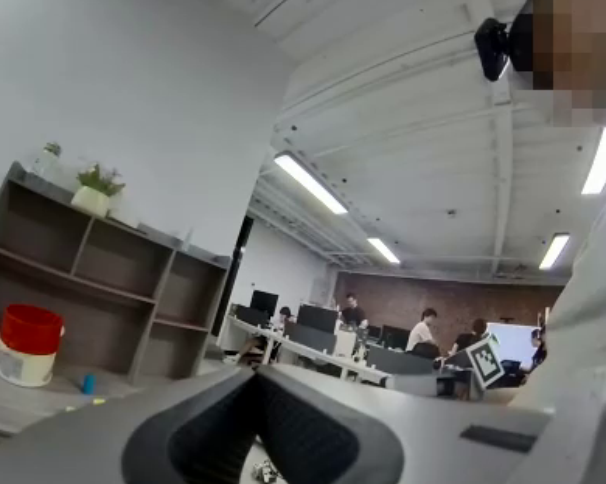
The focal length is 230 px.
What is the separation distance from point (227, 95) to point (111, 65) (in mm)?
599

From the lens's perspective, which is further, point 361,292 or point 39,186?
point 361,292

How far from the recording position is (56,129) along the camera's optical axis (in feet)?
1.65

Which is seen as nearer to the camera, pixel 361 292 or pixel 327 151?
pixel 327 151

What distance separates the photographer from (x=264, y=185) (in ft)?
10.83

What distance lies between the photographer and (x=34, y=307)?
0.41 m

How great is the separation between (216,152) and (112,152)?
0.49 metres

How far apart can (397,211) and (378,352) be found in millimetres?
1924

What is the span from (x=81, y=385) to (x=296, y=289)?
4.39m

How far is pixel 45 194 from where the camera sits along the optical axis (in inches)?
16.92

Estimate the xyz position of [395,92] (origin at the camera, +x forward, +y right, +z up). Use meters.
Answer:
(1.680, 0.760, 1.148)

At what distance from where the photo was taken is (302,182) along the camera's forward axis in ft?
7.81

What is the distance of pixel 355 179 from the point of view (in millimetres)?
2899

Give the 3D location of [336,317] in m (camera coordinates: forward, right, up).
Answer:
(2.860, 0.430, -0.920)

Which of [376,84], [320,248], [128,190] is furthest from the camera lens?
[320,248]

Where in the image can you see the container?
(30, 342)

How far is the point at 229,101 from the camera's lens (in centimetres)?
110.9

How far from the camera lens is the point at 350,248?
481.4cm
